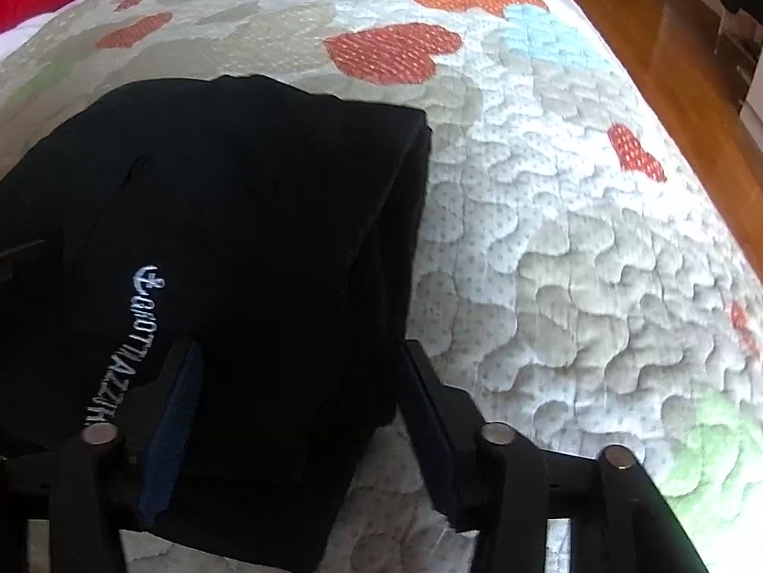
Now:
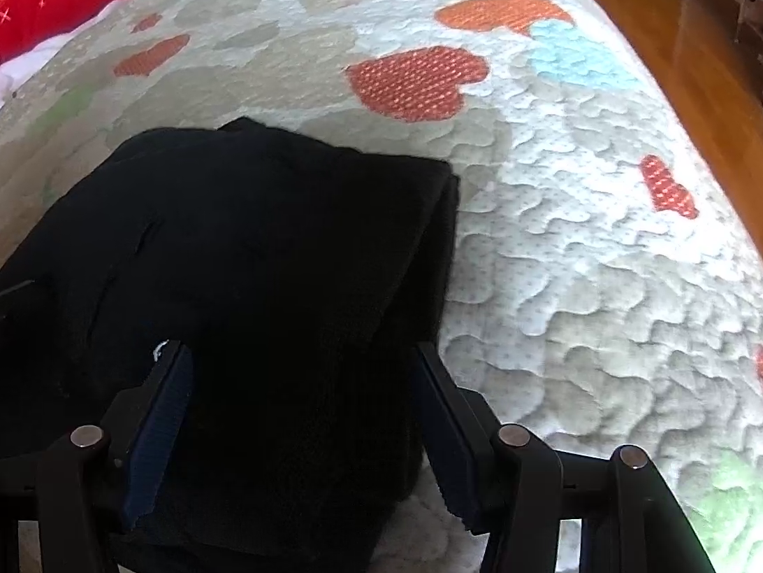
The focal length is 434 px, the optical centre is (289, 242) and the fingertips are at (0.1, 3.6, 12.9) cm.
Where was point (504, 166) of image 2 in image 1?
[475, 125]
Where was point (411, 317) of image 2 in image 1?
[387, 254]
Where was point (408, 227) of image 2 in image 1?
[385, 166]
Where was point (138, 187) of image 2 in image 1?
[121, 122]
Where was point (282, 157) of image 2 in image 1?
[262, 94]
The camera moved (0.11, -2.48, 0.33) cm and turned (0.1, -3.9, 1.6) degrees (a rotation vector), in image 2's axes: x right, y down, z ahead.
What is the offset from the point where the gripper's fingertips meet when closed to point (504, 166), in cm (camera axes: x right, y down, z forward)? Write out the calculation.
In image 1: (475, 125)
Lens distortion: too large to triangulate
Depth by eye ≈ 19.0 cm
Right of the camera ≈ 10.4 cm
Down from the camera ≈ -3.7 cm
From the fingertips = (right, down, depth) - fingertips = (10.4, -3.7, 19.0) - (0.1, 3.6, 12.9) = (10.3, -7.3, 6.1) cm
Between the fingers? no
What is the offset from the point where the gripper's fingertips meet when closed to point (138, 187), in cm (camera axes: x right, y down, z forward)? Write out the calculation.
In image 1: (121, 122)
Lens distortion: too large to triangulate
Depth by eye ≈ 17.5 cm
Right of the camera ≈ -6.4 cm
Down from the camera ≈ -2.3 cm
From the fingertips = (right, down, depth) - fingertips = (-6.4, -2.3, 17.5) - (0.1, 3.6, 12.9) = (-6.5, -5.9, 4.6) cm
Between the fingers? no
